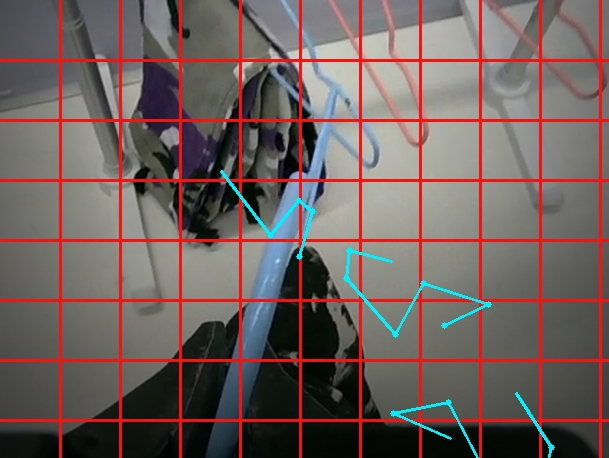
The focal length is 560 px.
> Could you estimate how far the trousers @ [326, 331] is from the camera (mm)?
I'd say 307 mm.
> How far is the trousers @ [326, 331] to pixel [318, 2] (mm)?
Around 622 mm, point to point.
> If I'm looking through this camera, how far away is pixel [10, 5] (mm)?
About 658 mm from the camera.
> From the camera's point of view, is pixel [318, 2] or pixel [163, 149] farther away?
Pixel [318, 2] is deeper.
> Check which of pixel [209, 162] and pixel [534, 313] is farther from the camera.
Looks like pixel [534, 313].
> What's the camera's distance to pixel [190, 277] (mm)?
The camera is 655 mm from pixel [190, 277].
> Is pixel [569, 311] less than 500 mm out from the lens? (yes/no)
No.
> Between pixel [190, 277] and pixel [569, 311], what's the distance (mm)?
It comes to 438 mm.
